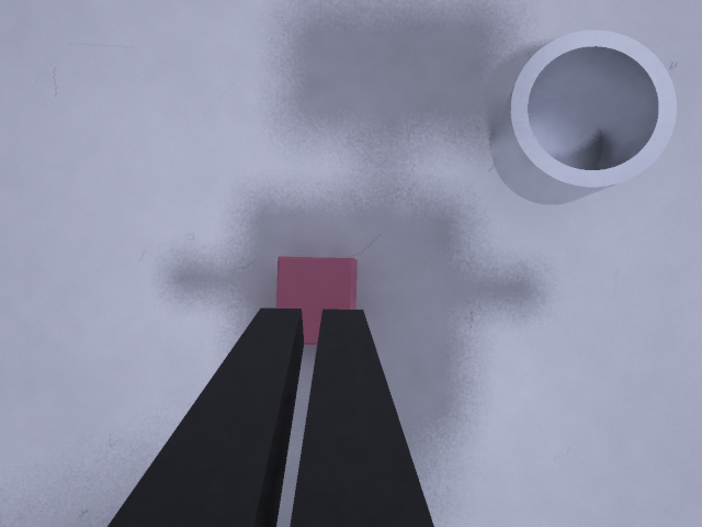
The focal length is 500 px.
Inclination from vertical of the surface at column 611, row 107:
2°
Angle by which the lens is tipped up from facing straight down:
6°
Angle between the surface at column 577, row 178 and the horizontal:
1°
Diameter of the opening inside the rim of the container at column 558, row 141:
0.03 m
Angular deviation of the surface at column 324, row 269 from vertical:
90°
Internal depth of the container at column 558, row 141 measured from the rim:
0.03 m
